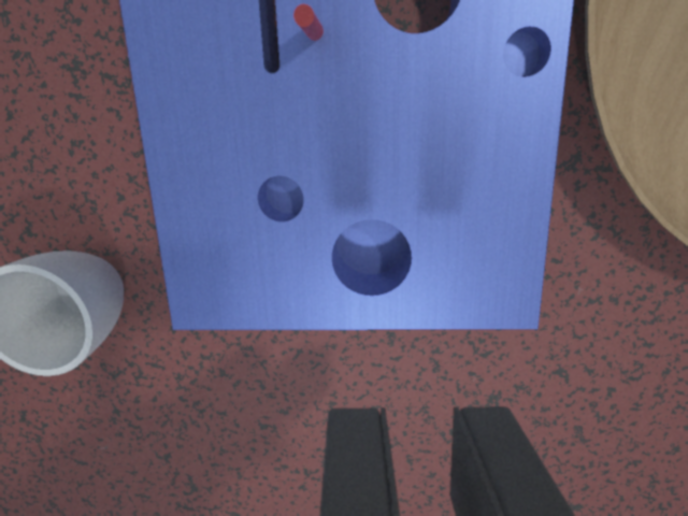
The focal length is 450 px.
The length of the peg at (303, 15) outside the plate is 1.1 in.
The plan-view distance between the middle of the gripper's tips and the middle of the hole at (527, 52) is 4.1 in.
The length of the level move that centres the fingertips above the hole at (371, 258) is 0.9 in.
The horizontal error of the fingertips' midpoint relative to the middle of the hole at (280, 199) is 2.5 in.
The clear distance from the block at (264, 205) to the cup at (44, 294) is 1.0 in.
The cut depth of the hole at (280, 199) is 0.6 in.
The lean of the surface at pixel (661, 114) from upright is 89°.
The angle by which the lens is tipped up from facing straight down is 18°.
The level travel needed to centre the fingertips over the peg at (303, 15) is 4.2 in.
